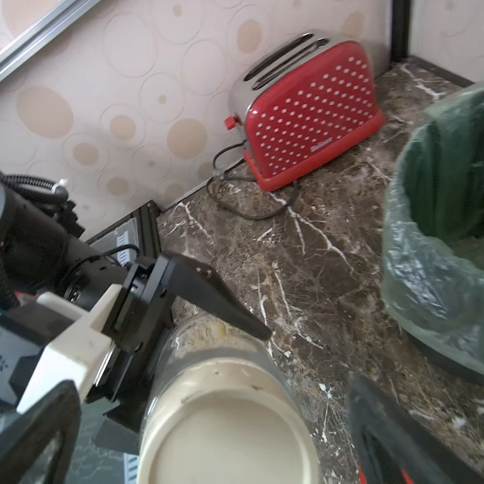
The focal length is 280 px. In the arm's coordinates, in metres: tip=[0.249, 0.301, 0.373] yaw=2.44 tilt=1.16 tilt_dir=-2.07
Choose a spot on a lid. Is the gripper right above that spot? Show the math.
Lid: at (229, 435)
Going straight down, the gripper lands at: (240, 405)
Error right in the picture ≈ -0.009 m
Error up in the picture ≈ -0.009 m
Picture right, in the arm's axes = (cos(yaw), sin(yaw)) = (cos(2.44), sin(2.44)) = (-0.764, 0.645)
Picture up, in the arm's axes = (-sin(yaw), cos(yaw)) = (-0.645, -0.764)
Move = error right × picture right + error up × picture up = -0.009 × (-0.764, 0.645) + (-0.009) × (-0.645, -0.764) = (0.013, 0.001) m
New position = tip + move = (0.249, 0.301) + (0.013, 0.001) = (0.262, 0.302) m
Distance to move = √(0.013² + 0.001²) = 0.013 m
Lined up (within 0.02 m)? 0.013 < 0.02, so yes
